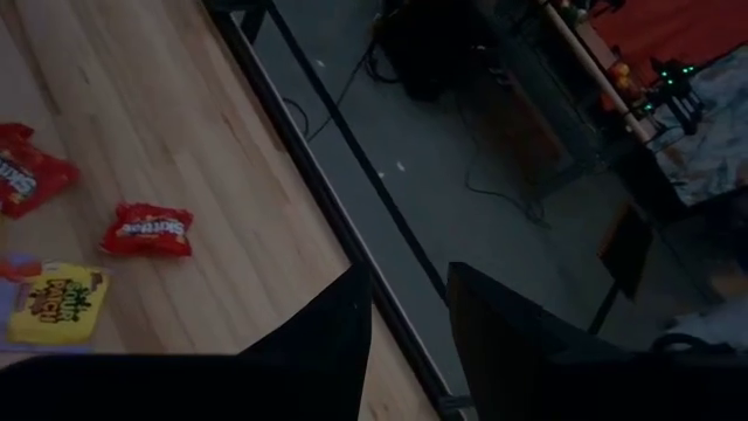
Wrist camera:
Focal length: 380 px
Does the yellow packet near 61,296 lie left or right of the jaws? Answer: Left
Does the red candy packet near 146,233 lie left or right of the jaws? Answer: Left
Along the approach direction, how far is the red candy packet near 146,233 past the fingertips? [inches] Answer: Approx. 10.1 inches
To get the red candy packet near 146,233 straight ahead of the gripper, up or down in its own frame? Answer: Down
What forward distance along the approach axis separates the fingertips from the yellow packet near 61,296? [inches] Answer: Approx. 7.3 inches
